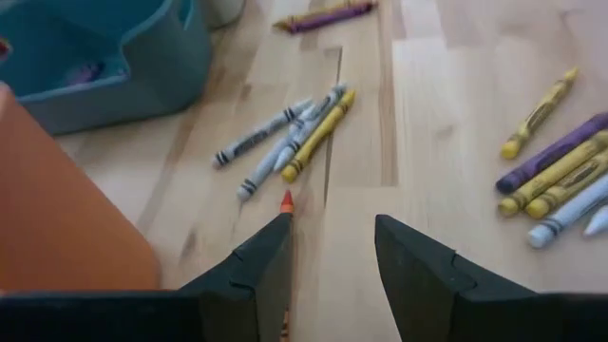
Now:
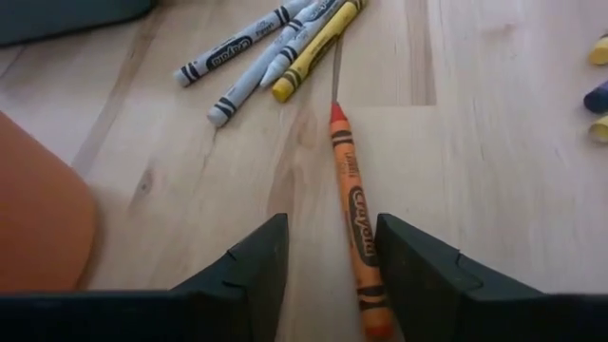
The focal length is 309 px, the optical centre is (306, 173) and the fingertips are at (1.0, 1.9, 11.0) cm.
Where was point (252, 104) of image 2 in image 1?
[267, 184]
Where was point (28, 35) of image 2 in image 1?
[96, 125]
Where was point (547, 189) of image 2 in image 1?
[470, 249]
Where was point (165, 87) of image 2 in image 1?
[203, 169]
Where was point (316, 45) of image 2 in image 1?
[314, 139]
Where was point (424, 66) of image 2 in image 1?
[390, 157]
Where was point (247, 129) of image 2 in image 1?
[264, 203]
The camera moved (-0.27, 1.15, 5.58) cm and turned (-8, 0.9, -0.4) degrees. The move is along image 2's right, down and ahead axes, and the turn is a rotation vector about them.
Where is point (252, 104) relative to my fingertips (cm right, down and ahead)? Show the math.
Same point in image 1: (267, 184)
Lens distortion: small
Corrected for the turn = (267, 184) rotated by (8, -0.9, 0.4) degrees = (262, 140)
Disparity in y = 140 - 104 = 36 px
Pixels from centre = 140 - 173 = -33 px
Depth = (focal length × move down - pixels from centre × move ahead) / disparity = (309 × 1.15 - (-33) × 5.58) / 36 = (355.35 - (-184.14)) / 36 = 539.49 / 36 = 15.0 cm
Right of the camera = (x - centre x) × depth / focal length = (252 - 306) × 15.0 / 309 = -2.6 cm
Down from the camera = (y - centre y) × depth / focal length = (104 - 173) × 15.0 / 309 = -3.3 cm
Offset = (right, down, depth) - fingertips = (-2.6, -3.3, 15.0) - (1.0, 1.9, 11.0) = (-3.6, -5.2, 4.0) cm
Between the fingers? no
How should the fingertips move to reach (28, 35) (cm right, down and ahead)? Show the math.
Same point in image 1: (96, 125)
Lens distortion: small
Corrected for the turn = (96, 125) rotated by (8, -0.9, 0.4) degrees = (82, 77)
Disparity in x = 82 - 28 = 54 px
Pixels from centre = 82 - 306 = -224 px
Depth = (focal length × move right - pixels from centre × move ahead) / disparity = (309 × (-0.27) - (-224) × 5.58) / 54 = (-83.43 - (-1249.92)) / 54 = 1166.49 / 54 = 21.6 cm
Right of the camera ≈ -19.7 cm
Down from the camera ≈ -9.8 cm
Offset = (right, down, depth) - fingertips = (-19.7, -9.8, 21.6) - (1.0, 1.9, 11.0) = (-20.7, -11.7, 10.6) cm
Between the fingers? no
